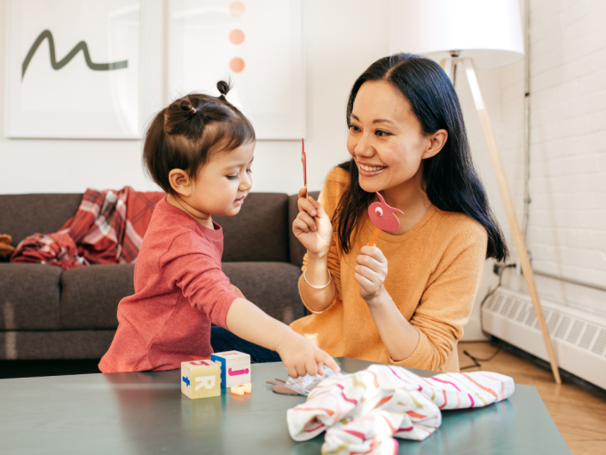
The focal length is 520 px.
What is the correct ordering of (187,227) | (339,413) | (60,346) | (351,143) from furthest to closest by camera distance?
(60,346) > (351,143) > (187,227) > (339,413)

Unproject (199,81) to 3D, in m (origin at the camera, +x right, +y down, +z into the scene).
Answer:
(-0.65, -0.91, 3.27)

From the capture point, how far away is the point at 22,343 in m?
2.27

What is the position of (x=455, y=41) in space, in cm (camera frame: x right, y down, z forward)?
(67, -82, 231)

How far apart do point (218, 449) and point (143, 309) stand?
17.8 inches

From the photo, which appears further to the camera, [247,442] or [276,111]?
[276,111]

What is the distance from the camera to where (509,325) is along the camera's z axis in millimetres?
2913

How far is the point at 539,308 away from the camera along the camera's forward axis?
96.6 inches

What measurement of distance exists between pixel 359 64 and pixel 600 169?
64.1 inches

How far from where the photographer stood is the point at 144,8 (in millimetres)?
3249

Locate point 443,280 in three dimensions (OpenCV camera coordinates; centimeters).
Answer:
(31, 12, 117)

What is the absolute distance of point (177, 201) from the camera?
1064 millimetres

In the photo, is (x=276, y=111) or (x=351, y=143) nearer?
(x=351, y=143)

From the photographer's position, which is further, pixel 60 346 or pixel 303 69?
pixel 303 69

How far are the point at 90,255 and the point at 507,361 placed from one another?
2.31 m

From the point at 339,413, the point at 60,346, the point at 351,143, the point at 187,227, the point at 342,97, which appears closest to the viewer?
the point at 339,413

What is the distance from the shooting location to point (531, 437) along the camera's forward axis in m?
0.64

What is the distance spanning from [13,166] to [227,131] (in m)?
2.77

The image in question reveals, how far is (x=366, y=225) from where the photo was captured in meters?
1.29

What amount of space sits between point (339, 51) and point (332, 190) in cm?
224

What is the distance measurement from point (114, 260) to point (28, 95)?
125cm

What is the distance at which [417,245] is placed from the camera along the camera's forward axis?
4.03ft

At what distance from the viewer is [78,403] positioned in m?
0.75
